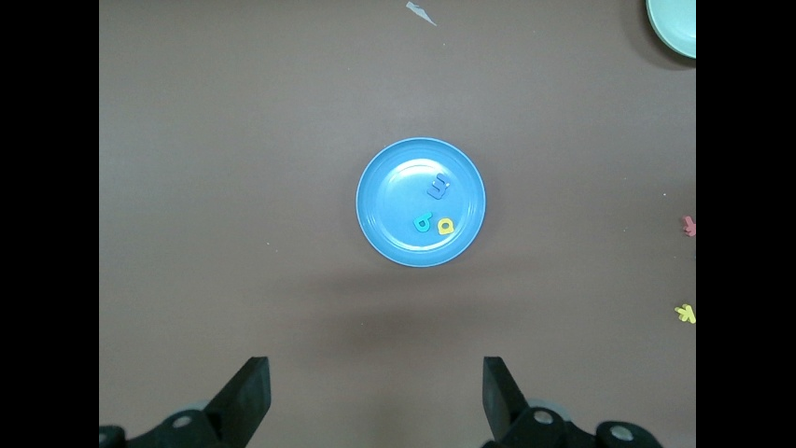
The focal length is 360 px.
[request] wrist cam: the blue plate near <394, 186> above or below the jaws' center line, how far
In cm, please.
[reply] Up 9.2 centimeters
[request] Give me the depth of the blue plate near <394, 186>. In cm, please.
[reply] Around 56.5 centimeters
